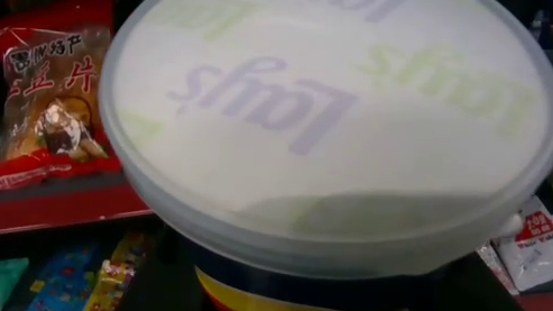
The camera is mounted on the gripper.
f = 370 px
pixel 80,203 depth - 15.8 inches
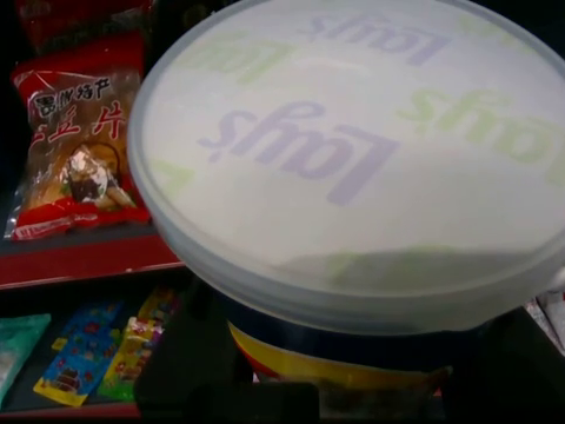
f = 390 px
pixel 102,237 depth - 16.6 inches
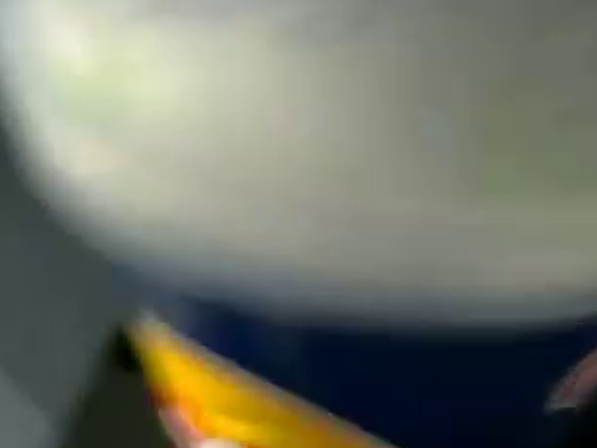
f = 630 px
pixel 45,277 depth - 10.4 inches
